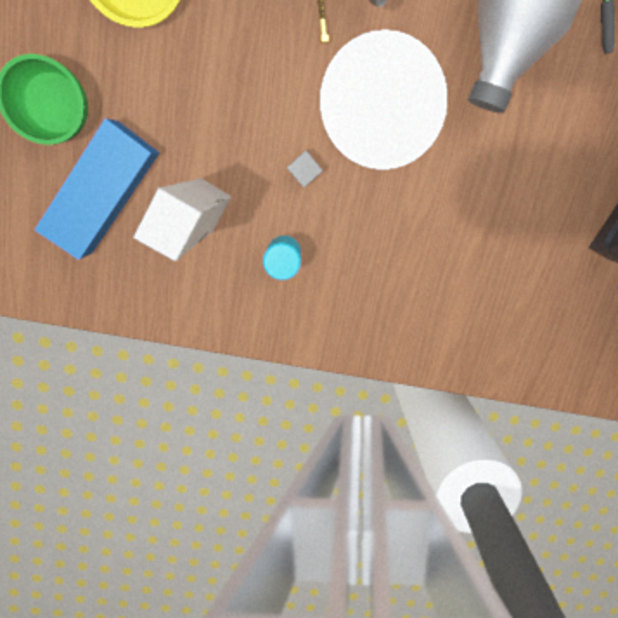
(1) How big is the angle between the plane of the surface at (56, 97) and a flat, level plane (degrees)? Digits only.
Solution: 0
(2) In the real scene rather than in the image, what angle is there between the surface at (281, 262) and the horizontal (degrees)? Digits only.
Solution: 0
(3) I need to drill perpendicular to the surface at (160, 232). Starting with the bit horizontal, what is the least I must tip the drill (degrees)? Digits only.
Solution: 90
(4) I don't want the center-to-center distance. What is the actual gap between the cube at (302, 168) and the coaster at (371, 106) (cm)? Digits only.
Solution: 2.1
